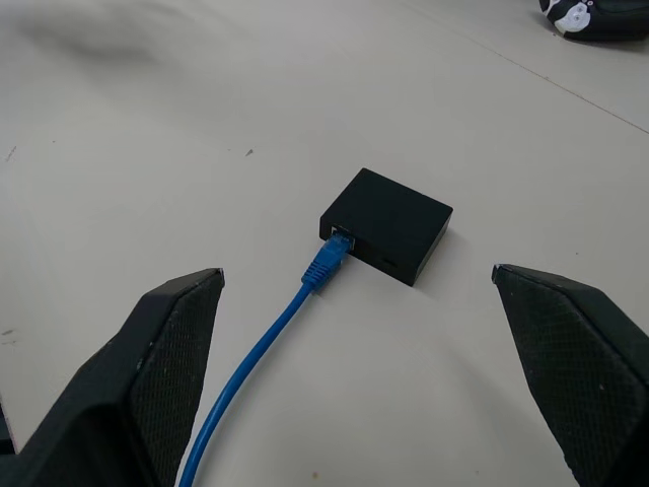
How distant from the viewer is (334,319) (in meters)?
0.177

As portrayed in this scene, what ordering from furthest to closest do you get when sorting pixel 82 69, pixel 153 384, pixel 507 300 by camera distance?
pixel 82 69 → pixel 507 300 → pixel 153 384

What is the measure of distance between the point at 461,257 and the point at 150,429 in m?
0.173

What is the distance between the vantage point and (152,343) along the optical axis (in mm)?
63

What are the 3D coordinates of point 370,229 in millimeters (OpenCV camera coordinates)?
(24, -6, 187)

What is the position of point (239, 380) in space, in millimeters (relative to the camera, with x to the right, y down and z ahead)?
(-30, 52, 150)

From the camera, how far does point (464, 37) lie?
0.359m

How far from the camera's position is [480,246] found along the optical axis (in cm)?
20.6

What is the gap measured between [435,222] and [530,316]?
0.355 ft

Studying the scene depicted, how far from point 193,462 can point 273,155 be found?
0.169 m

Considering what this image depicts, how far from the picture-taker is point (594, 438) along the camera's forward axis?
6.5cm

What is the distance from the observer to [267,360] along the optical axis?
162 millimetres

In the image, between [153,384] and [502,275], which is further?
[502,275]

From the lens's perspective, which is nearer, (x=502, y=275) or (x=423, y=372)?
(x=502, y=275)

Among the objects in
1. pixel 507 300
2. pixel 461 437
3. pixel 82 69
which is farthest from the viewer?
pixel 82 69

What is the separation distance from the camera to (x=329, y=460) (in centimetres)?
13.8

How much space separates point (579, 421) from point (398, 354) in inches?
3.94

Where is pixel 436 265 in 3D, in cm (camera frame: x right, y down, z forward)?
(5.8, 1.1, 19.8)

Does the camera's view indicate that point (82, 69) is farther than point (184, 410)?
Yes

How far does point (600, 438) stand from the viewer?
6.4 cm

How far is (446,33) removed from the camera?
36.1 cm

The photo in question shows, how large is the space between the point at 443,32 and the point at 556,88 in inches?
4.41
